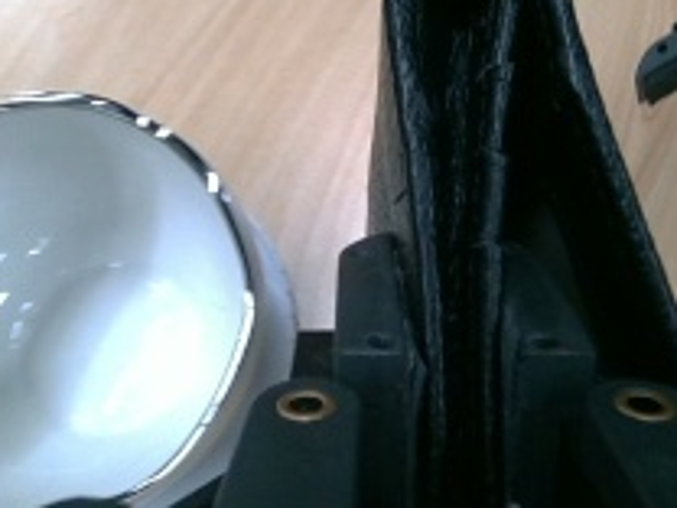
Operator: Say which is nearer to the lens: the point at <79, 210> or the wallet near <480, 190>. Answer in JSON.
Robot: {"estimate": "wallet near <480, 190>"}
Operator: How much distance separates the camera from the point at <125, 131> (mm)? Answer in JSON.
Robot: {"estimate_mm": 230}
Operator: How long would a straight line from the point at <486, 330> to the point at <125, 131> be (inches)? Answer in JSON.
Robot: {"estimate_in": 7}
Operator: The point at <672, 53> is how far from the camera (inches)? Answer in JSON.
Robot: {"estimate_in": 8}
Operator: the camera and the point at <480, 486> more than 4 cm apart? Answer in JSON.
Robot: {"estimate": true}
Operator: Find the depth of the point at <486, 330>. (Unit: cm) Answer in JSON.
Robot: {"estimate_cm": 9}
